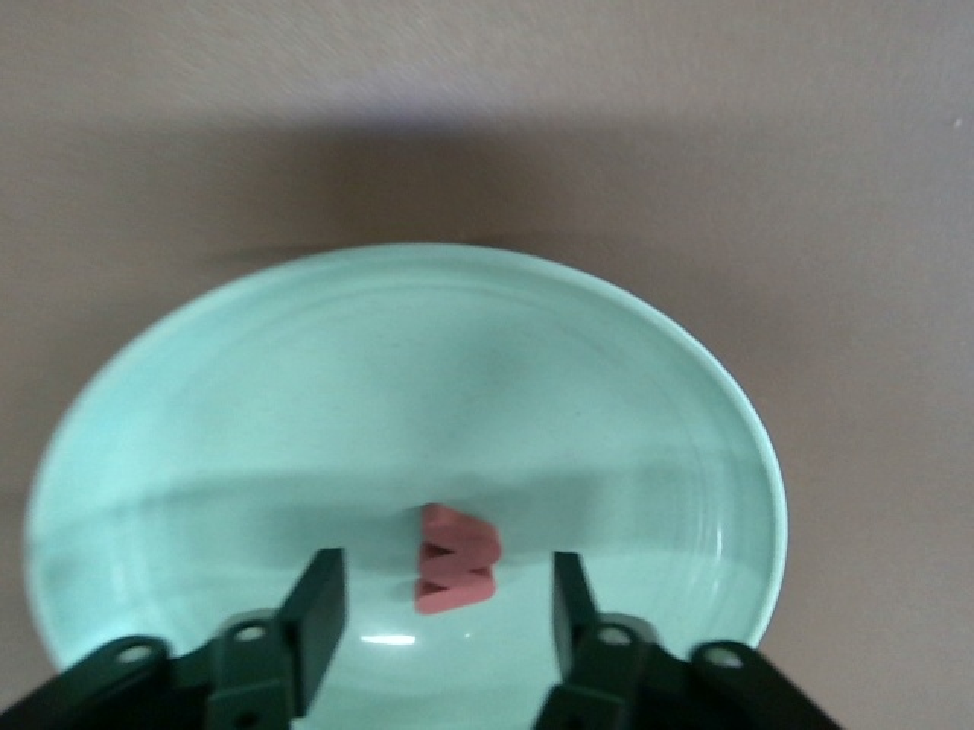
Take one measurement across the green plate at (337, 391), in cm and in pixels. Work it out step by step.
True size: about 18.2 cm
Opposite edges: (35, 486), (781, 486)
Size in pixels = 781 - 35 = 746 px
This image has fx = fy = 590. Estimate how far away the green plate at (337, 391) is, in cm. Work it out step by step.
Depth = focal length * true size / size in pixels = 590 * 18.2 / 746 = 14.4 cm
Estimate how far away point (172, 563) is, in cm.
16.7
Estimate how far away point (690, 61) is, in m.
0.14
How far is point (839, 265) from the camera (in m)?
0.16
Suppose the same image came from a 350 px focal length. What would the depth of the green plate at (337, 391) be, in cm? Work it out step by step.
Depth = focal length * true size / size in pixels = 350 * 18.2 / 746 = 8.5 cm
